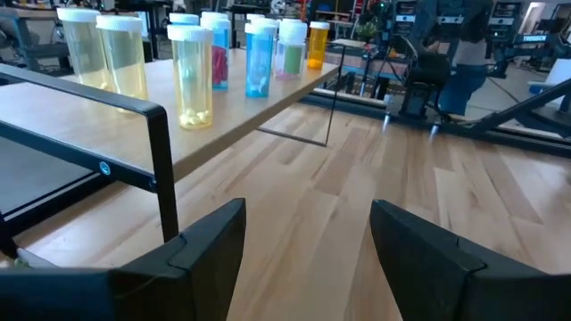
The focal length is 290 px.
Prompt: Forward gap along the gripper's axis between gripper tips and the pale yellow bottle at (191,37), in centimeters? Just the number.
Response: 8.2

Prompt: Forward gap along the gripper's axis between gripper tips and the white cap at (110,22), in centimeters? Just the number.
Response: 10.0

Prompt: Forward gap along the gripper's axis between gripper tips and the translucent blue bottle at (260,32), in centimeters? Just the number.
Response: 17.3

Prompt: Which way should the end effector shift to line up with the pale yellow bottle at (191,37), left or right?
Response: left

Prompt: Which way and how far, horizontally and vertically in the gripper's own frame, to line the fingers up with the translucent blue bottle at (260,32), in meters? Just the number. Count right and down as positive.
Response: (-0.033, -0.076)

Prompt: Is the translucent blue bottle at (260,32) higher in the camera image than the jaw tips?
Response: yes

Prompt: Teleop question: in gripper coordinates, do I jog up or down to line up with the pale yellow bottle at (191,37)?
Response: up

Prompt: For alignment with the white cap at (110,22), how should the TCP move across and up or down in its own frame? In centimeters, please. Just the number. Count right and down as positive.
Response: (-12.1, -7.7)

